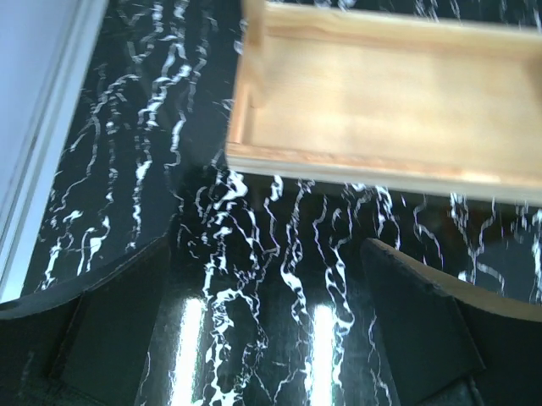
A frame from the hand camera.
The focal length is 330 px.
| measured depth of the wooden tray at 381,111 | 464 millimetres |
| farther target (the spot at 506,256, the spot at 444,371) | The spot at 506,256 |
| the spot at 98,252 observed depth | 401 millimetres |
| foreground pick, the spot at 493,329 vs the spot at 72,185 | The spot at 493,329 |
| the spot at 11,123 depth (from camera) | 454 millimetres |
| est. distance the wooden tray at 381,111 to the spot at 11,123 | 517 millimetres |
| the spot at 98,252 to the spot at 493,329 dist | 424 millimetres |
